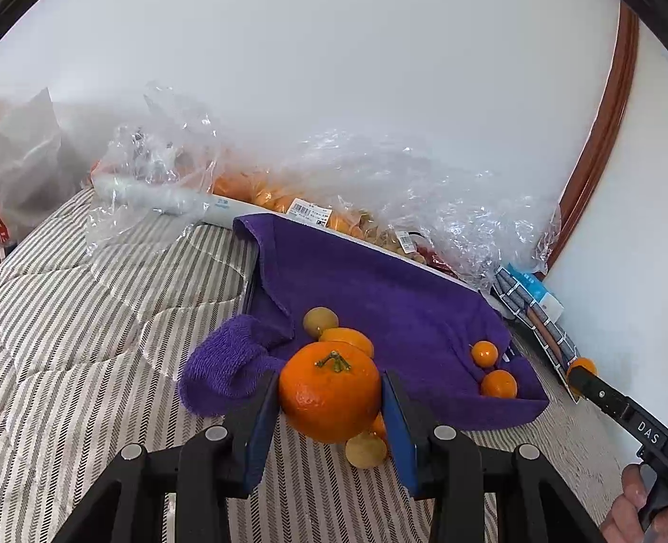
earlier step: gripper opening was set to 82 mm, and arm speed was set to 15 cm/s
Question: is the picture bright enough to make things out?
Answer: yes, it's well lit

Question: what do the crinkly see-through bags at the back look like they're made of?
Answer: thin clear plastic

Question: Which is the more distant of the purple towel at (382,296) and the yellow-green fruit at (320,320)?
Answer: Between the yellow-green fruit at (320,320) and the purple towel at (382,296), the one that lies farther from the camera is the purple towel.

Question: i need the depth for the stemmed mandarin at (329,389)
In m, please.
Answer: The stemmed mandarin at (329,389) has a depth from the camera of 0.099m.

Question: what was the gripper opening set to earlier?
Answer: the gripper opening was set to 82 mm.

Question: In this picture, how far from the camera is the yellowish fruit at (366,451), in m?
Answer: The camera is separated from the yellowish fruit at (366,451) by 0.147m.

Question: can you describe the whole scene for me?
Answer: a dark two-fingered gripper is at a large orange citrus fruit on a striped, quilted surface. behind it there's a purple cloth with smaller round fruits around it, and clear plastic bags sit along the back near a white wall. on the right, a hand is by another dark gripper-like tool.

